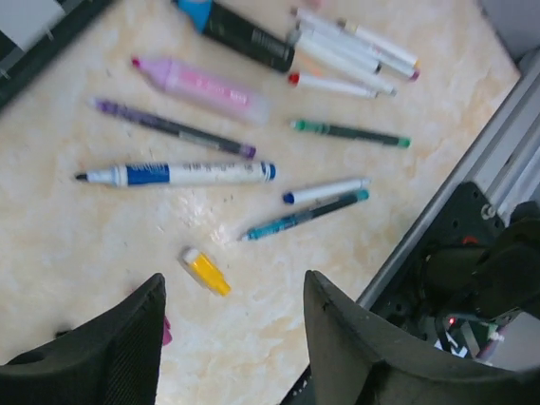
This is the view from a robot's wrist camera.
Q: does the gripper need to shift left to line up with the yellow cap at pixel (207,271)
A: Yes.
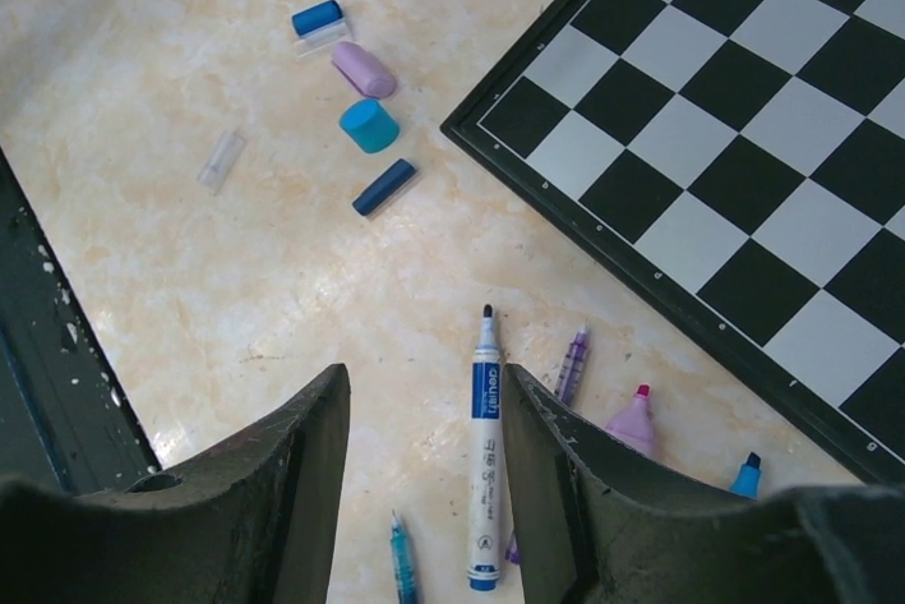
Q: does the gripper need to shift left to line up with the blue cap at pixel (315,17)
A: Yes.
